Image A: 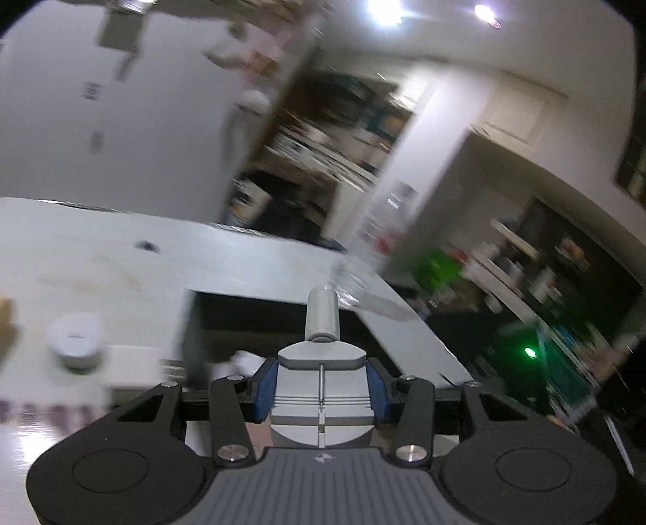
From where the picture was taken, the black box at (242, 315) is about 27.8 cm away.
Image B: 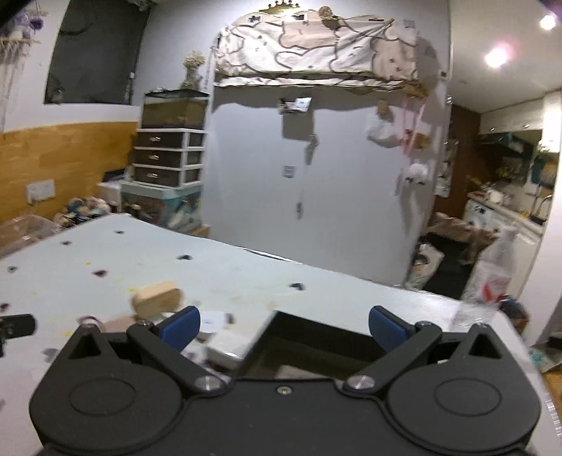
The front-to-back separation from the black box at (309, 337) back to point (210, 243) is 31.4 cm.
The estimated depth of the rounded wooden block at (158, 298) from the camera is 35.8 cm.
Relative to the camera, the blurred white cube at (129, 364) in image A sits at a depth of 18.8 cm.
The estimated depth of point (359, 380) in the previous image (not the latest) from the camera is 12.8 cm.
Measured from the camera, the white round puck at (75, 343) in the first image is 18.0 cm away.
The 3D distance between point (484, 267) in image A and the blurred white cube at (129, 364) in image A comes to 163.3 cm.
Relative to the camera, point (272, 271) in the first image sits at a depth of 48.0 cm.
